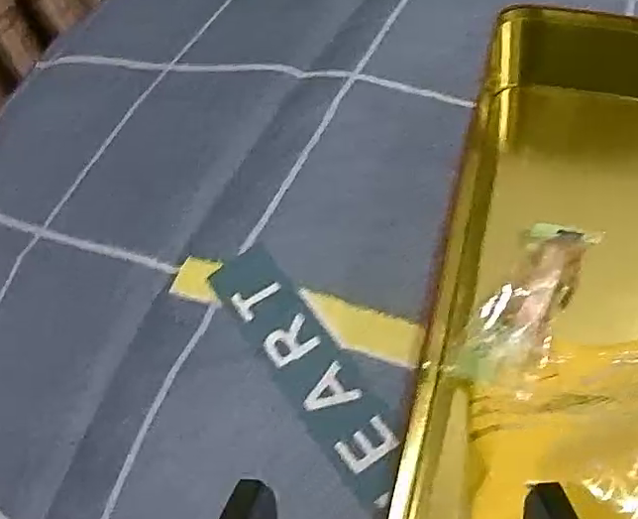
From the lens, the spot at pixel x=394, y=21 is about 32 cm away.
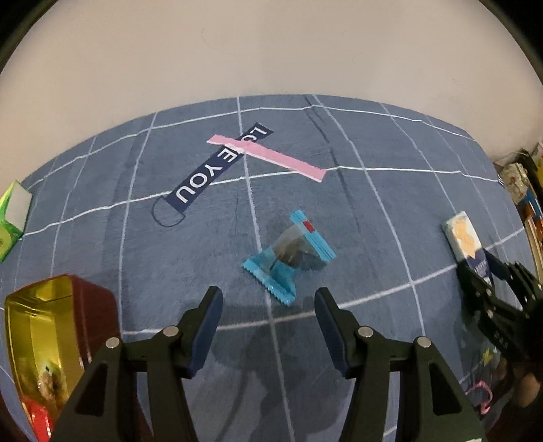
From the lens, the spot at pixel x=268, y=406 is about 11 cm away.
